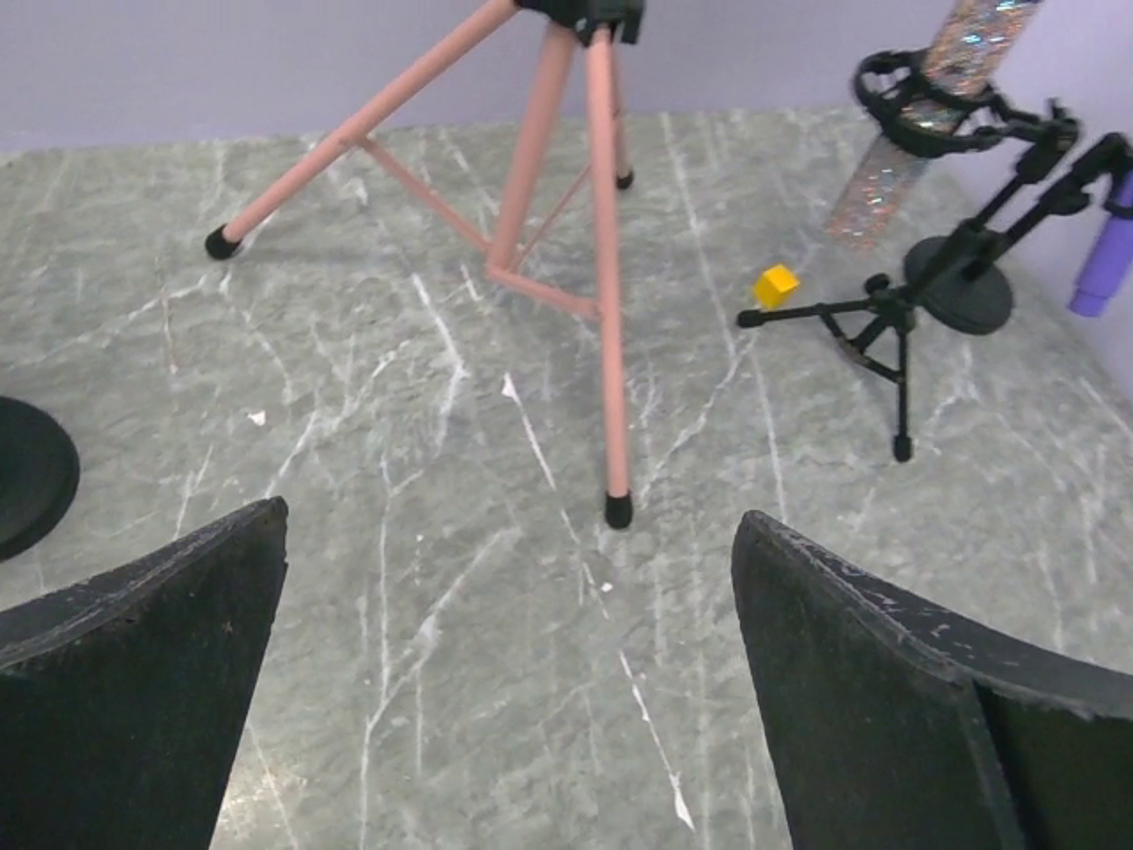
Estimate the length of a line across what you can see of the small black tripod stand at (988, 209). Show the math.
Actual size ≈ 24.3 cm
Opposite edges: (850, 358), (1072, 120)
Size in pixels = sqrt((1072 - 850)^2 + (358 - 120)^2) = 325 px
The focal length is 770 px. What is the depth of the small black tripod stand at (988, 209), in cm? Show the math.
Distance = focal length * actual size / size in pixels = 770 * 24.3 / 325 = 57.6 cm
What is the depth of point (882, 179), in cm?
50.8
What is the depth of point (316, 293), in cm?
57.4
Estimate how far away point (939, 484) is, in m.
0.624
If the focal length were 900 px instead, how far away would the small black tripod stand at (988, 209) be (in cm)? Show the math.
Distance = focal length * actual size / size in pixels = 900 * 24.3 / 325 = 67.3 cm
